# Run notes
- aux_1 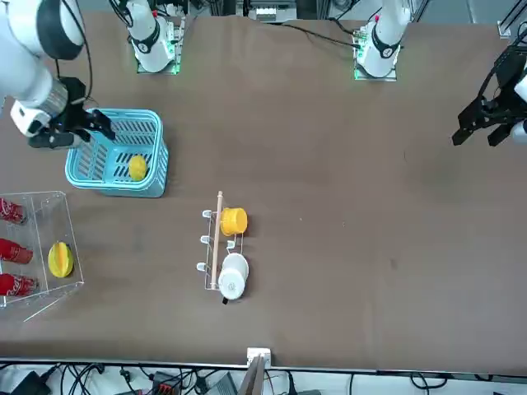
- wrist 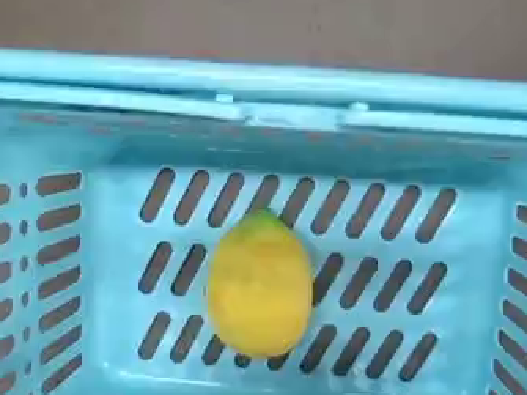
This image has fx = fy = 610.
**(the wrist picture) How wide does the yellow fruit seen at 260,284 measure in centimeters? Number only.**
6.1

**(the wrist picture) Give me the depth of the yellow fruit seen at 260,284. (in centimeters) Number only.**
33.7

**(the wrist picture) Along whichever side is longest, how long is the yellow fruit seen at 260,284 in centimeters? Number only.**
8.6

